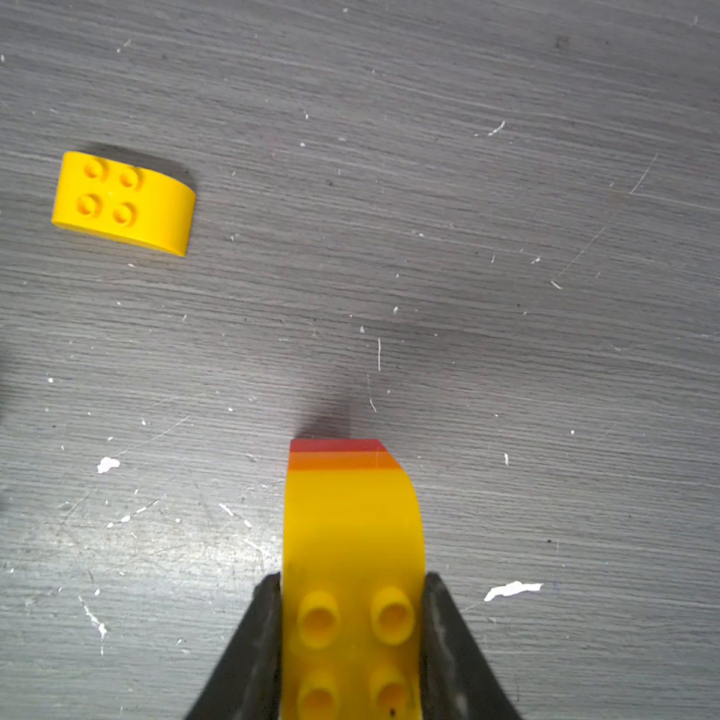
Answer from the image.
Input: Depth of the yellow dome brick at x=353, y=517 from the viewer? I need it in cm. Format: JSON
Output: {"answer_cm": 9.5}
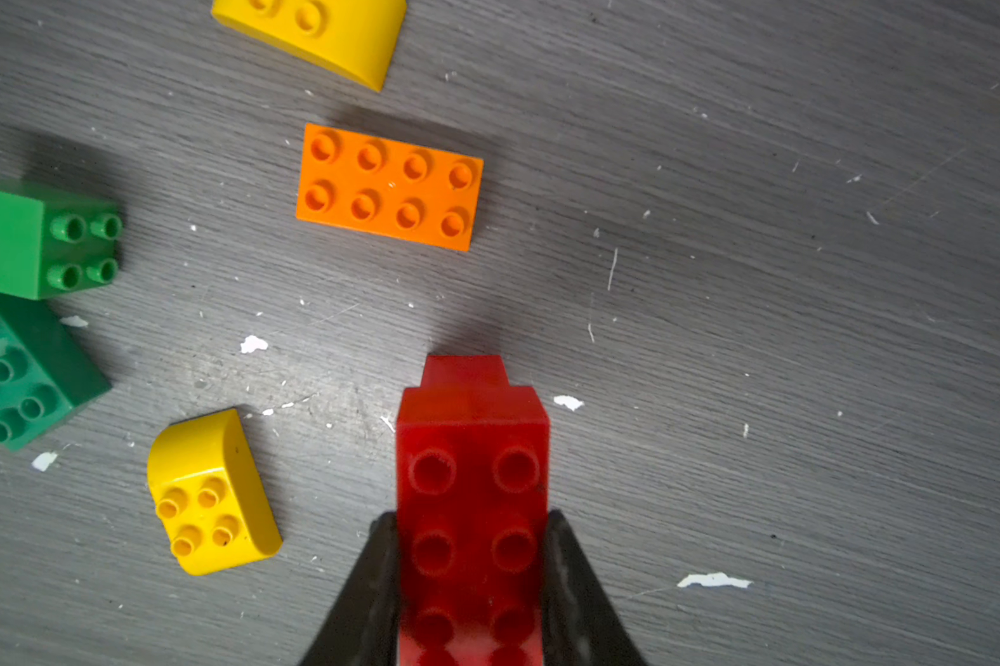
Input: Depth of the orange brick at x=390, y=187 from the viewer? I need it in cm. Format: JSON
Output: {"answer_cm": 14.8}
